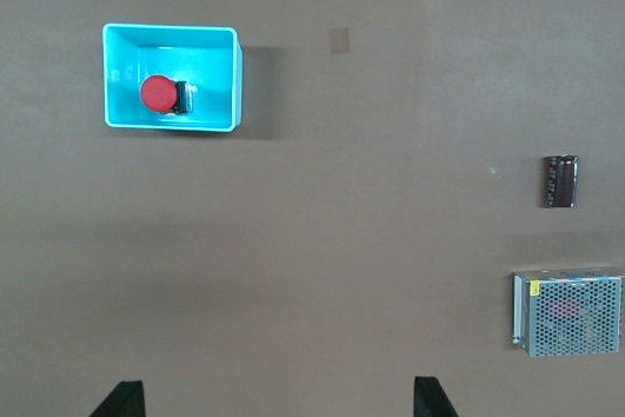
For a 1.9 cm opening, is the red button narrow enough? Yes or no?
Answer:
No.
